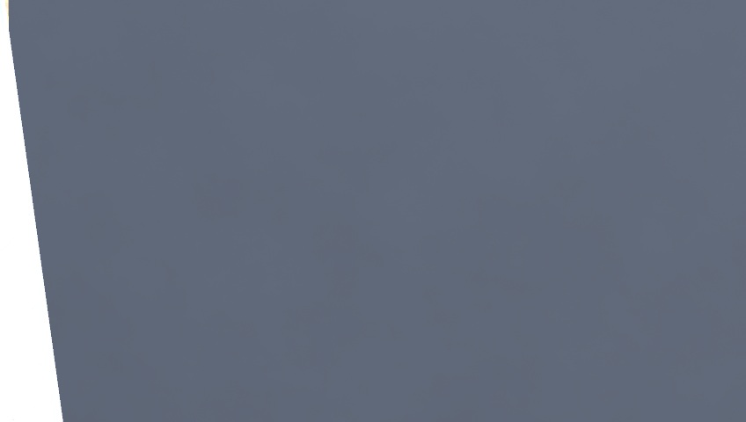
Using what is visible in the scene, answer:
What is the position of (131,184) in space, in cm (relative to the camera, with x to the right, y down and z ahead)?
(-13.5, -1.5, 132.6)

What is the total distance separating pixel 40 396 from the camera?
0.83 m

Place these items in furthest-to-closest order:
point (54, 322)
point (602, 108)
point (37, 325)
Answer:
point (54, 322)
point (602, 108)
point (37, 325)

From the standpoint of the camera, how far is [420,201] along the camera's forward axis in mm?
1289

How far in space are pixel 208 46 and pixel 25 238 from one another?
1.578 feet

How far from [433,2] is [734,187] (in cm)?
18.5

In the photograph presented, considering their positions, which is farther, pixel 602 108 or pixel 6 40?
pixel 602 108

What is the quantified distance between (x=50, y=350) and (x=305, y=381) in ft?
1.77

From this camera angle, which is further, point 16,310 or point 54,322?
point 54,322

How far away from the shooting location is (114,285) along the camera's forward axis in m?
1.37

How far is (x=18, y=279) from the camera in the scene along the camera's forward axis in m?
0.80

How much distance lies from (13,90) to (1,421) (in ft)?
0.40

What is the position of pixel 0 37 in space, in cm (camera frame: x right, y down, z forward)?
(-11.9, -5.5, 75.6)

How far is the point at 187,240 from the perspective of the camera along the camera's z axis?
1338mm

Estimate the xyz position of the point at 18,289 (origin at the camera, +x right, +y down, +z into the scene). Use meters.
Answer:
(-0.120, 0.027, 0.801)

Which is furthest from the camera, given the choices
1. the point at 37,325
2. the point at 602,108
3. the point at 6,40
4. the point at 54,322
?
the point at 54,322

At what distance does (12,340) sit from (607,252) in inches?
20.99

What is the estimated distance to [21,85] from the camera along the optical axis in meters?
1.31

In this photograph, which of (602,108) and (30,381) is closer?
(30,381)

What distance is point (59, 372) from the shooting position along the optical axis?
1.41m

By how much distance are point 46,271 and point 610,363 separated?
12.96 inches

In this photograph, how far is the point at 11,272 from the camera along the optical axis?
2.606ft

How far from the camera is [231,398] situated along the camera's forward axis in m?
1.39
